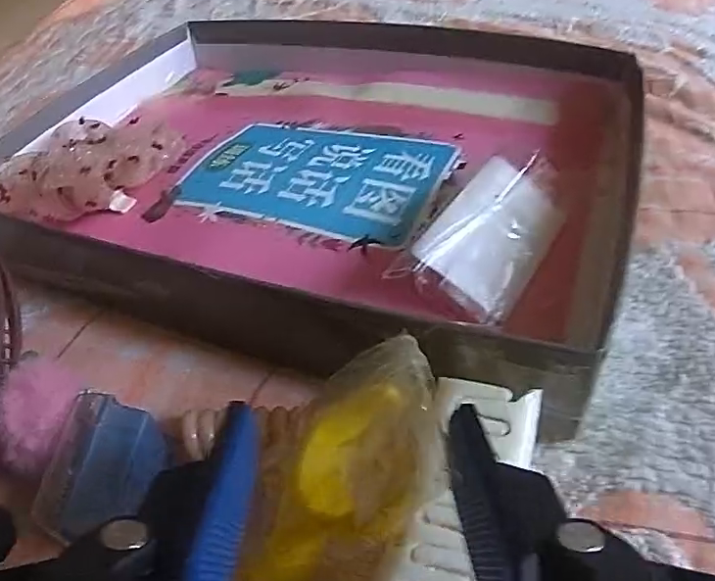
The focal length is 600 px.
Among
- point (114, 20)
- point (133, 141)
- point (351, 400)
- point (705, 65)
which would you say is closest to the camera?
point (351, 400)

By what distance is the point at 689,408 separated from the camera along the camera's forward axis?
0.161 meters

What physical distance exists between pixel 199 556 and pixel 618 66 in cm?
30.8

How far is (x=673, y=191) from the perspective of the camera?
0.243 metres

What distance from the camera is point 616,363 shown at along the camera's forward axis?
181 mm

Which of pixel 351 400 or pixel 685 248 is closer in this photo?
pixel 351 400

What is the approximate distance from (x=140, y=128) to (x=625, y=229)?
0.736ft

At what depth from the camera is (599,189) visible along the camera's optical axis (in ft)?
0.822

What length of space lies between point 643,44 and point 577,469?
0.360m

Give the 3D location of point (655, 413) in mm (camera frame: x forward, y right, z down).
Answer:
(163, 89, 38)

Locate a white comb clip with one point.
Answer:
[454,559]

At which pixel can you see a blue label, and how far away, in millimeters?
(317, 192), 261 millimeters

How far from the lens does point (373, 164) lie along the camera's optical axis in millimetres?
274

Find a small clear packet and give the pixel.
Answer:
[489, 236]

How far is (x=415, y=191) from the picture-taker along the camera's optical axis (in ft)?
0.839

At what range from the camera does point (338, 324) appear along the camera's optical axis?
0.166 m

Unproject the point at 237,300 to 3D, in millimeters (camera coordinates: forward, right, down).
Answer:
(178, -36, 3)

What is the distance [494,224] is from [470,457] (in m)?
0.119

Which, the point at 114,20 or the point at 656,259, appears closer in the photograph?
the point at 656,259

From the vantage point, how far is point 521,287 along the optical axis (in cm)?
20.3
